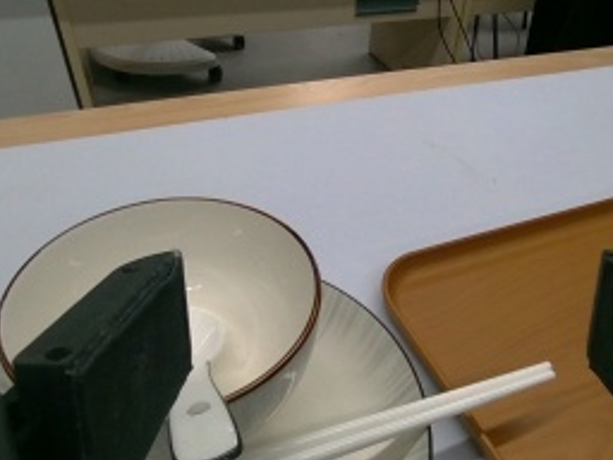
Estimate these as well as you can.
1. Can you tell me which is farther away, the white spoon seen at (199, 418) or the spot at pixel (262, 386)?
spot at pixel (262, 386)
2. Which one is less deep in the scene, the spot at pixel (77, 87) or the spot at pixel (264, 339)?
spot at pixel (264, 339)
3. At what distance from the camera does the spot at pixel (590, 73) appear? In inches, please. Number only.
22.3
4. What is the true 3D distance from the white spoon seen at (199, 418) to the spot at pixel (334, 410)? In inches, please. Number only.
4.0
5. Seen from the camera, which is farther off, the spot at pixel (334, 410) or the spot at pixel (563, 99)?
spot at pixel (563, 99)
